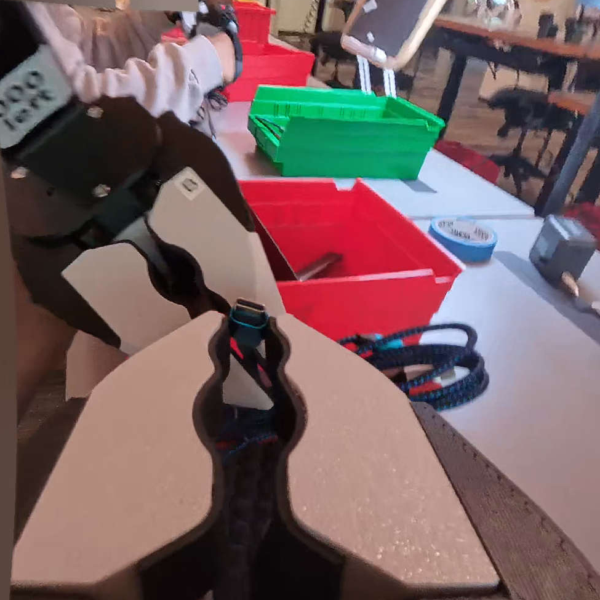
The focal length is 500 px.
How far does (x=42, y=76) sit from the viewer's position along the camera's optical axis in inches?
7.22

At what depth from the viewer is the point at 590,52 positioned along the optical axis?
2201mm

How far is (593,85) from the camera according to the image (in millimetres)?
2487

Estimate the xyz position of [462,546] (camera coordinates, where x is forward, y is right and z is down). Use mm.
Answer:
(69, 22, 35)

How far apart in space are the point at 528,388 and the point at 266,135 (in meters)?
0.616

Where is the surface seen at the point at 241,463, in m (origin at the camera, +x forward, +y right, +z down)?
(0.335, -0.043, 0.116)

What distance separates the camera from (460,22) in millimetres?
2757

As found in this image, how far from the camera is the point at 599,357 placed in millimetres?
566

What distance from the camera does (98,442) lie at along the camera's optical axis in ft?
0.261

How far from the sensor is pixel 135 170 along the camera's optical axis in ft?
0.629

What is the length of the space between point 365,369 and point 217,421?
0.033 meters

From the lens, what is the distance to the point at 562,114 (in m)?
2.728

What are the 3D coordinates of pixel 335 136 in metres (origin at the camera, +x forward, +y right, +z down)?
(0.865, 0.050, -0.264)

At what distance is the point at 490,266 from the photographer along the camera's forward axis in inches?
28.14
